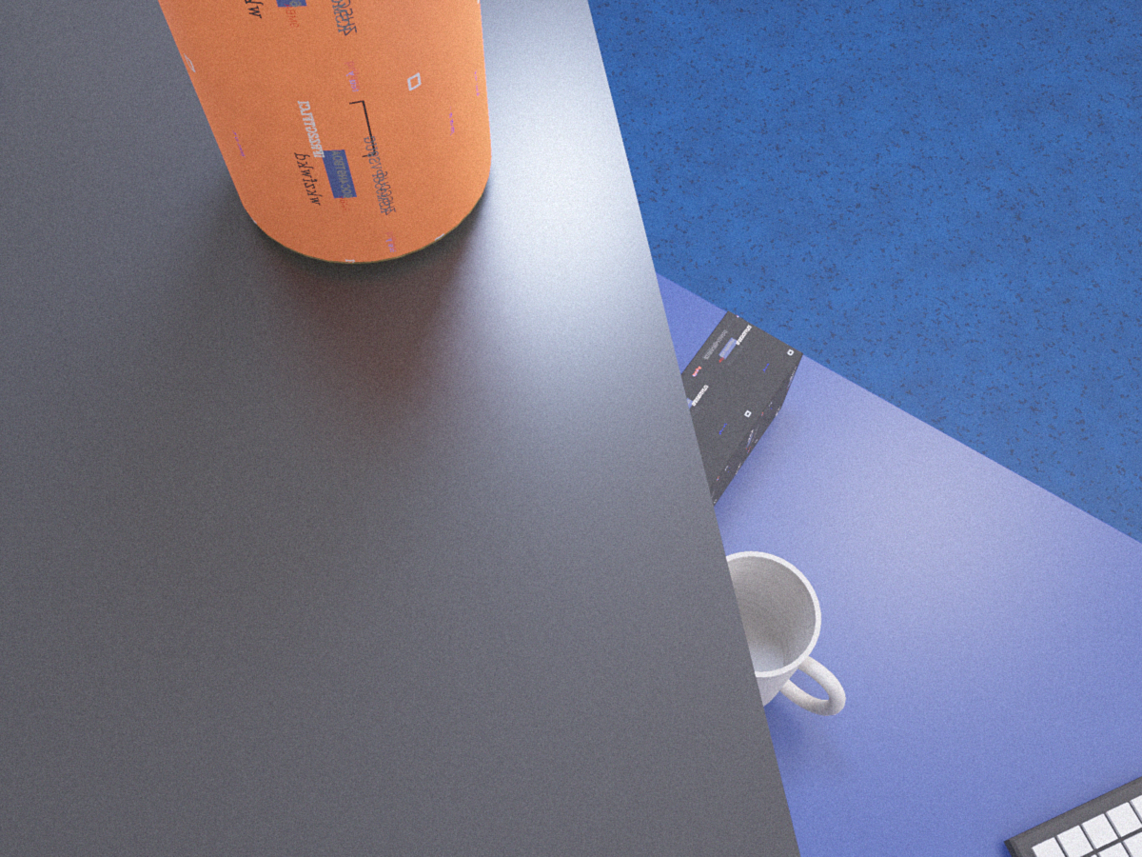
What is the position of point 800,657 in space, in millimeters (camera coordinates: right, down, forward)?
(138, 138, 654)

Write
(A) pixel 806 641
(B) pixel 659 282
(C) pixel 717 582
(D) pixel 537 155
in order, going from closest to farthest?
1. (C) pixel 717 582
2. (D) pixel 537 155
3. (A) pixel 806 641
4. (B) pixel 659 282

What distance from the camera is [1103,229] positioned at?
70.15 inches

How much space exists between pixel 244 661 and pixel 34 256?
13.5 cm

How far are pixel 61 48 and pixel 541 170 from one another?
157 millimetres

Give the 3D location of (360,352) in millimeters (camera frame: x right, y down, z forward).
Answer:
(-57, -20, 292)

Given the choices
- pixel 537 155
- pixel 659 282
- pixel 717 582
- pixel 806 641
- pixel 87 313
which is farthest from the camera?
pixel 659 282

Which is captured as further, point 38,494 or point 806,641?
point 806,641

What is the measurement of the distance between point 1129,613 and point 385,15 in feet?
2.43

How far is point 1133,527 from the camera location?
1553 millimetres

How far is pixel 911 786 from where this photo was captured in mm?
728

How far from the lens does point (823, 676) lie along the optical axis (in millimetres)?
664

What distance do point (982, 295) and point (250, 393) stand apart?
5.338ft

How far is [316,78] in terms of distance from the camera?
237 millimetres

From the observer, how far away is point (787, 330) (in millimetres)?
1690

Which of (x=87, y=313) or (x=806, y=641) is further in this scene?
(x=806, y=641)

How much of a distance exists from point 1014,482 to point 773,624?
226mm

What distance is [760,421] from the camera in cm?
77.5

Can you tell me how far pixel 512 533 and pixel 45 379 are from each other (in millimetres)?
131

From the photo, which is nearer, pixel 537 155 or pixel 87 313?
pixel 87 313

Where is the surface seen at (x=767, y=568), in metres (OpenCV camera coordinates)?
(0.126, 0.090, 0.697)

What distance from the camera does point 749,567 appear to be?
700 millimetres

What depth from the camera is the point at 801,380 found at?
0.86m
